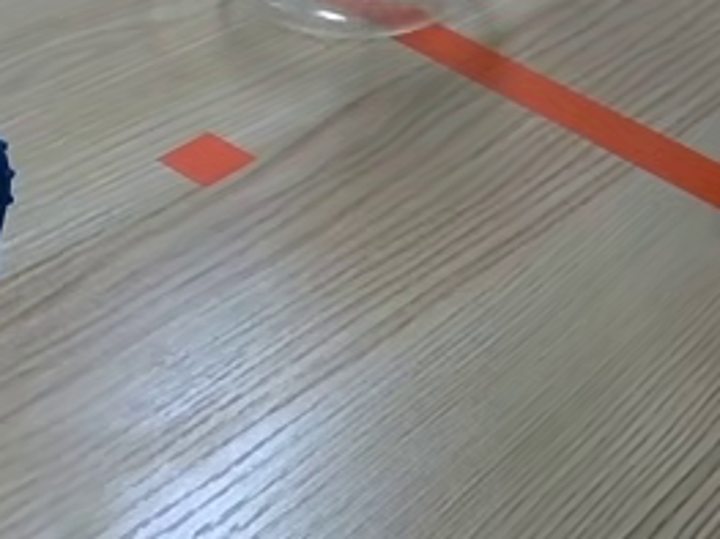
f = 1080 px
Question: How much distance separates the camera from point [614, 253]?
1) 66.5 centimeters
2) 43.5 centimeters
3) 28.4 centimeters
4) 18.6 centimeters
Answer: 3) 28.4 centimeters

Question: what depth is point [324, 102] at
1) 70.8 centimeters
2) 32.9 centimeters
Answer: 2) 32.9 centimeters

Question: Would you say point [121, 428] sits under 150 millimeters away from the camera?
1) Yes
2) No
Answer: 2) No

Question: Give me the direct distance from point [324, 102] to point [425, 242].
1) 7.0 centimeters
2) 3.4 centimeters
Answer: 1) 7.0 centimeters

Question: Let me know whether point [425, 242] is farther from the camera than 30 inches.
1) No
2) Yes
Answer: 1) No

